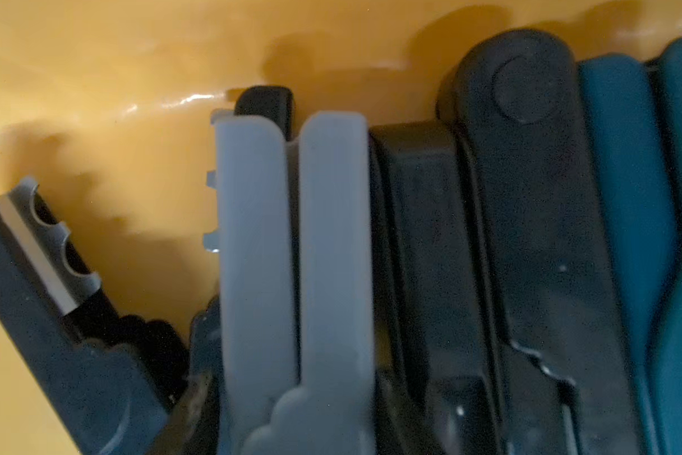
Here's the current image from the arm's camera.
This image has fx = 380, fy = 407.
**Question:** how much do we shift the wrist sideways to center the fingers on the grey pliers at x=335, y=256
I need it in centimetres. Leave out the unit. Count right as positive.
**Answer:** 0.8

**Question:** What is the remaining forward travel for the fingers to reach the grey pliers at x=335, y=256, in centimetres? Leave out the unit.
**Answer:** 0.5

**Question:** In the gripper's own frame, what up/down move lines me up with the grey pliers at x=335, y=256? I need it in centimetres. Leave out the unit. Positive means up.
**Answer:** 3.5

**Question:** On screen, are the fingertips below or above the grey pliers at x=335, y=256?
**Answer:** below

